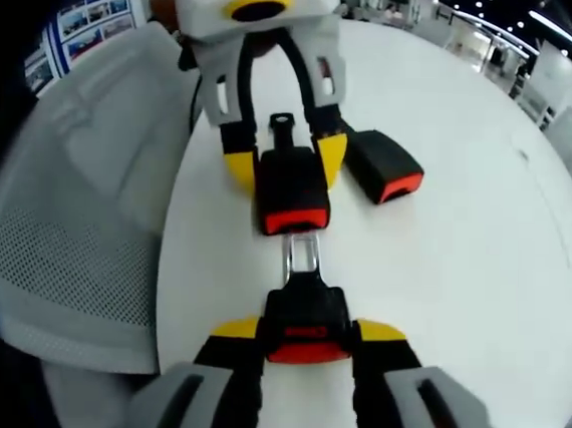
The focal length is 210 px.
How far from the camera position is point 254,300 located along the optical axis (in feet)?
0.45

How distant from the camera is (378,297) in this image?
130mm

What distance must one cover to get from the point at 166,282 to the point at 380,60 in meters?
0.60

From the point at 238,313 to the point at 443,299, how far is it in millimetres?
155

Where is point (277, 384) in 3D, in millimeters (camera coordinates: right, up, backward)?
(-8, -110, -105)

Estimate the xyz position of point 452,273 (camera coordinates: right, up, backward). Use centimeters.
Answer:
(13.7, -4.7, -13.0)

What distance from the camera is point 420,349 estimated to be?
0.344ft

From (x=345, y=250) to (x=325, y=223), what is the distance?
1.03 inches

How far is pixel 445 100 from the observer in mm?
284

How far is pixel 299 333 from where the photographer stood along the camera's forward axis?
0.10 meters

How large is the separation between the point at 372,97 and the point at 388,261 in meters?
0.25

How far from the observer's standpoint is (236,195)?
7.26 inches

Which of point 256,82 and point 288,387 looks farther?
point 256,82

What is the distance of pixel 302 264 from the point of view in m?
0.15

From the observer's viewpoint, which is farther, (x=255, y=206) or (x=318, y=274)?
(x=255, y=206)

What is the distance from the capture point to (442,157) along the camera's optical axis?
19.8cm

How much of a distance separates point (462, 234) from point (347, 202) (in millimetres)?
117

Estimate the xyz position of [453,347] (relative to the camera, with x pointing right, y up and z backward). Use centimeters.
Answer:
(12.7, -10.1, -9.9)

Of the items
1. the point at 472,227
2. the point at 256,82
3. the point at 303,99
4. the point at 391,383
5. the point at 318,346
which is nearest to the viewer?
the point at 391,383

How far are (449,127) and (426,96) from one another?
0.335 feet

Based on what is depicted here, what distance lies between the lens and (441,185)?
0.578 ft

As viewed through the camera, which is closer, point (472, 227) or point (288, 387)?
point (288, 387)

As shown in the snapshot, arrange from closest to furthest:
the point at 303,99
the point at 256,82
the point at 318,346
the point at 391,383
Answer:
the point at 391,383 < the point at 318,346 < the point at 303,99 < the point at 256,82
